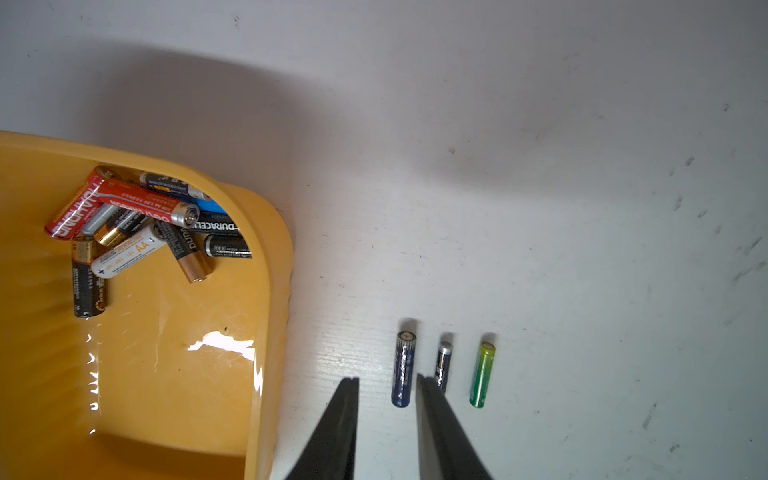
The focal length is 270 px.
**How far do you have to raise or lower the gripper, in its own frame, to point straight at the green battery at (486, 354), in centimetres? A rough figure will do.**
6 cm down.

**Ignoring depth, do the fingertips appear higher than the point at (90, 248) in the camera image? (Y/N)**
N.

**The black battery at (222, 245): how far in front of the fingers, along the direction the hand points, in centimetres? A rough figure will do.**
8 cm.

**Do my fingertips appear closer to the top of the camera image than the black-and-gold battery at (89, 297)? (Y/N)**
N.

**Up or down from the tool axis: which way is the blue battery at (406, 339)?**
Down.

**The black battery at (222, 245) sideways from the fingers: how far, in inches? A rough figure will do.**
4 in left.

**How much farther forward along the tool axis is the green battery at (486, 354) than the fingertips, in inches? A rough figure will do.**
3 in.

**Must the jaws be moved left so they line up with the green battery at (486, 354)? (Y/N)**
N.

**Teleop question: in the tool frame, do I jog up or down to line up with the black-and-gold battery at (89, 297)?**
Down.

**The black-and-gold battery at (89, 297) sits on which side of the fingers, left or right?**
Left.

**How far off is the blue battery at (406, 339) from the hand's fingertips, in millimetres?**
87 mm.

